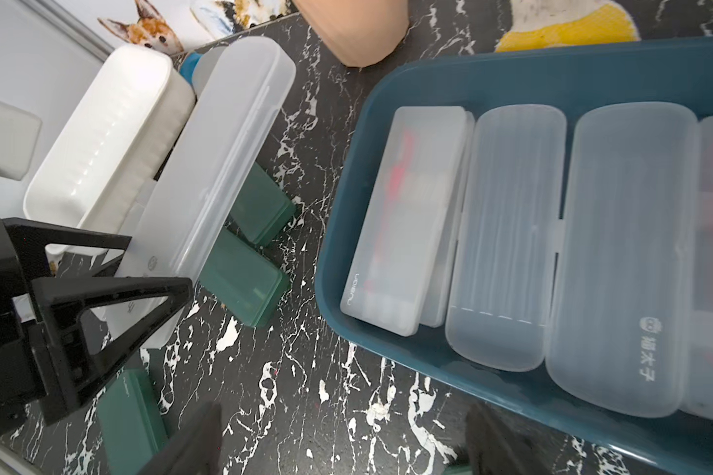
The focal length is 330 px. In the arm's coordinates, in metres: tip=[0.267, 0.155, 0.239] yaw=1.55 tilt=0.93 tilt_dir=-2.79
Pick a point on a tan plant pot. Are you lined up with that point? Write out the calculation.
Tan plant pot: at (356, 13)
Going straight down, the gripper lands at: (456, 389)
Error right in the picture: about -0.052 m
Error up in the picture: about 0.347 m
Picture right, in the arm's axes = (cos(yaw), sin(yaw)) = (cos(1.55), sin(1.55)) = (0.021, 1.000)
Picture up, in the arm's axes = (-sin(yaw), cos(yaw)) = (-1.000, 0.021)
Move = error right * picture right + error up * picture up = -0.052 * (0.021, 1.000) + 0.347 * (-1.000, 0.021) = (-0.348, -0.045) m
Target = tip + move = (0.267, 0.155) + (-0.348, -0.045) = (-0.081, 0.110) m
Distance to move = sqrt((-0.348)^2 + (-0.045)^2) = 0.351 m
Lined up (within 0.02 m)? 0.351 >= 0.02, so no
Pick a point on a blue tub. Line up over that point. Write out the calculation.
Blue tub: at (712, 64)
Going straight down, the gripper lands at: (456, 389)
Error right in the picture: about 0.200 m
Error up in the picture: about 0.197 m
Picture right, in the arm's axes = (cos(yaw), sin(yaw)) = (cos(1.55), sin(1.55)) = (0.021, 1.000)
Picture up, in the arm's axes = (-sin(yaw), cos(yaw)) = (-1.000, 0.021)
Move = error right * picture right + error up * picture up = 0.200 * (0.021, 1.000) + 0.197 * (-1.000, 0.021) = (-0.193, 0.204) m
Target = tip + move = (0.267, 0.155) + (-0.193, 0.204) = (0.074, 0.359) m
Distance to move = sqrt((-0.193)^2 + 0.204^2) = 0.281 m
Lined up to begin with (within 0.02 m)? 0.281 >= 0.02, so no
